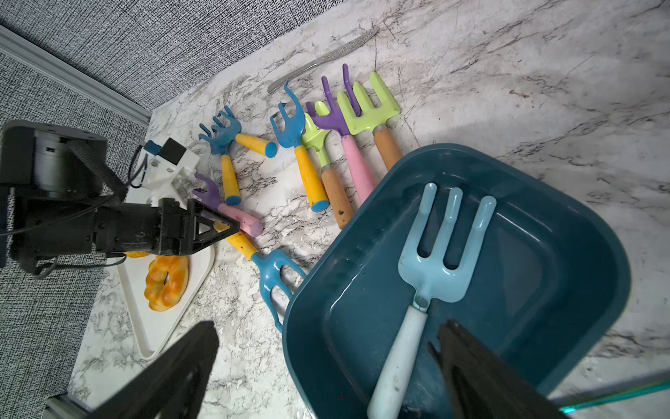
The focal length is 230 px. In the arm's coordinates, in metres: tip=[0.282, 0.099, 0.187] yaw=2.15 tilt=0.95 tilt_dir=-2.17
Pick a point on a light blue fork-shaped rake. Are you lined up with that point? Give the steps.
Light blue fork-shaped rake: pixel (436, 281)
Going straight down, the gripper lands at: (405, 319)
Error right in the image ≈ 0.031 m
Error up in the image ≈ 0.032 m
Image right, in the arm's axes = (cos(yaw), sin(yaw)) = (cos(2.15), sin(2.15)) = (-0.547, 0.837)
Image up, in the arm's axes = (-sin(yaw), cos(yaw)) = (-0.837, -0.547)
Move = error right * image right + error up * image up = 0.031 * (-0.547, 0.837) + 0.032 * (-0.837, -0.547) = (-0.044, 0.008) m
Goal = tip + move = (0.282, 0.099) + (-0.044, 0.008) = (0.238, 0.107) m
Distance to move = sqrt((-0.044)^2 + 0.008^2) = 0.045 m
Lined up (within 0.02 m)? 0.045 >= 0.02, so no
